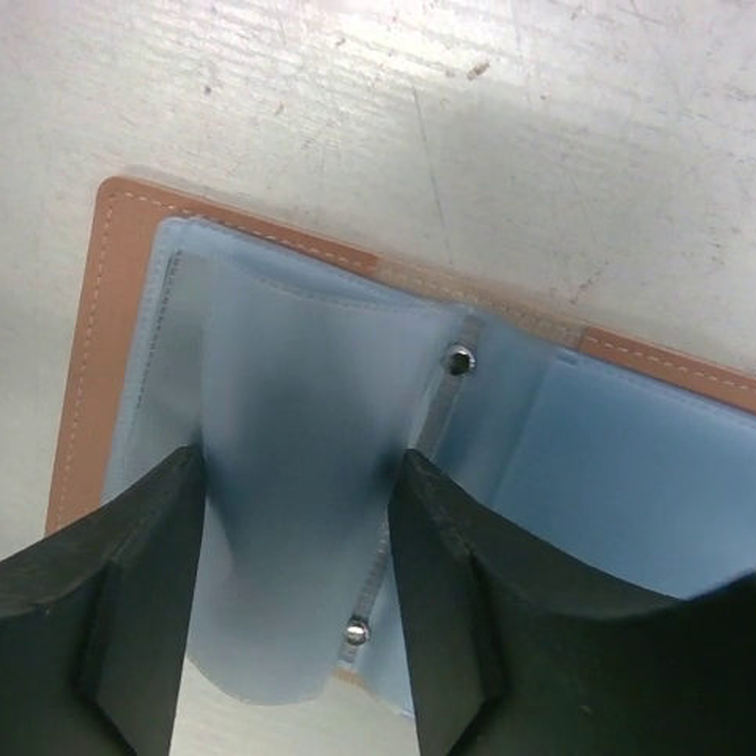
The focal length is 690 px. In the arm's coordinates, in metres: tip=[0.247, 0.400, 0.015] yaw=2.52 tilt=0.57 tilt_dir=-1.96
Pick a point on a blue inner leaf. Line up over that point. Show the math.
Blue inner leaf: pixel (300, 394)
Where the gripper would land: (294, 460)
Gap right in the image ≈ 0.003 m
Gap up in the image ≈ 0.018 m
Image right, in the arm's axes = (cos(yaw), sin(yaw)) = (cos(2.52), sin(2.52)) = (-0.813, 0.582)
Image up, in the arm's axes = (-sin(yaw), cos(yaw)) = (-0.582, -0.813)
Move = gap right * image right + gap up * image up = 0.003 * (-0.813, 0.582) + 0.018 * (-0.582, -0.813) = (-0.013, -0.013) m
Target = tip + move = (0.247, 0.400) + (-0.013, -0.013) = (0.234, 0.387) m
Length of the move = sqrt((-0.013)^2 + (-0.013)^2) = 0.018 m
Already lined up (within 0.02 m)? 0.018 < 0.02, so yes
